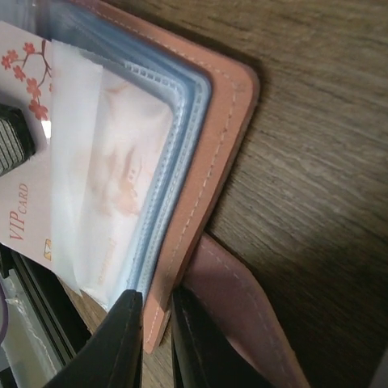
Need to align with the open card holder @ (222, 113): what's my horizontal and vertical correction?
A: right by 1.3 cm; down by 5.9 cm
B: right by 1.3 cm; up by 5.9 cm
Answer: B
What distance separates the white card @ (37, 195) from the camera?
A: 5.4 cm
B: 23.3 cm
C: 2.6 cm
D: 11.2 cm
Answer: D
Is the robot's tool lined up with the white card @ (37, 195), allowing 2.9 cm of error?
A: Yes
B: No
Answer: B
